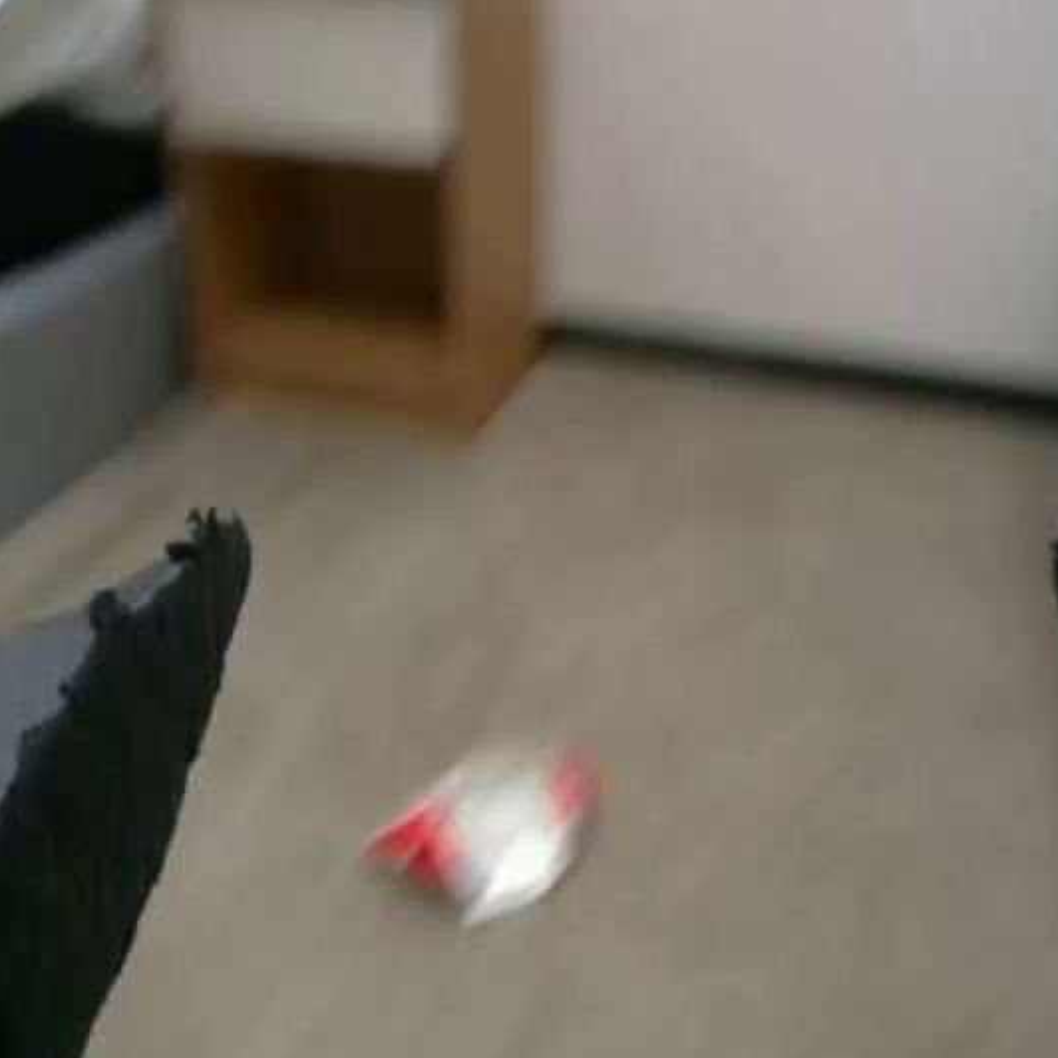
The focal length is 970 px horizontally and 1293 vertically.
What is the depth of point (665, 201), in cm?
139.9
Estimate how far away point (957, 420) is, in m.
1.357
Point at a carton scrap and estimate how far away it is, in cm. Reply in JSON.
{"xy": [488, 826], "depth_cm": 70.7}
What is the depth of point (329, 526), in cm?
108.4
